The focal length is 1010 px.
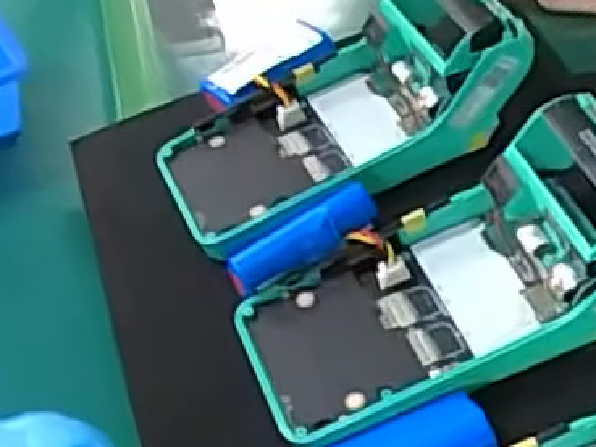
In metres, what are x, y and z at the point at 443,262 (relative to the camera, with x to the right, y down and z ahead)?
(0.061, 0.016, 0.432)

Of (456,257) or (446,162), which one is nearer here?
(456,257)

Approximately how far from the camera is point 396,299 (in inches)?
16.62

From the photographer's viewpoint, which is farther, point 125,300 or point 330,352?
point 125,300

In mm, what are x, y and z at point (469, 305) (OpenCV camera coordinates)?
(70, 34, 419)

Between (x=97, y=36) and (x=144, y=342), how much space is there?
10.87 inches

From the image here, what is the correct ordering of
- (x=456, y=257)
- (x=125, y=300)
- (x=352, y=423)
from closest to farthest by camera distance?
(x=352, y=423)
(x=456, y=257)
(x=125, y=300)

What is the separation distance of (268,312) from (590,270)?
0.420 feet

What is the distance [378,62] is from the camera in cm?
49.1

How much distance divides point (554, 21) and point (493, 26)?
0.26 meters

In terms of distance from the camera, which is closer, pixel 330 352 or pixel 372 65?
pixel 330 352

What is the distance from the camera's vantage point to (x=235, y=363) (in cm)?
54.0

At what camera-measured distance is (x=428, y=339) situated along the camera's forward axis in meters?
0.41

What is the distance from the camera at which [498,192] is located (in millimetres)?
423

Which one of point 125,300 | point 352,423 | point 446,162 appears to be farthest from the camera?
point 125,300

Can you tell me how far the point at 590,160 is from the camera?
1.273ft

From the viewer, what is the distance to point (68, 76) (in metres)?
0.71

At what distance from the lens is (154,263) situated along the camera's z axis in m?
0.52

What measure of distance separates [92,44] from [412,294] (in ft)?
1.31

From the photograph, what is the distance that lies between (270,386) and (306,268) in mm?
52

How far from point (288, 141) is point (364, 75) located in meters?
0.05

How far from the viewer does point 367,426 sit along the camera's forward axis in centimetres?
38.7

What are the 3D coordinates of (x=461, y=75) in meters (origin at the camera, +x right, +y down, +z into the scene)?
(0.071, -0.065, 0.448)
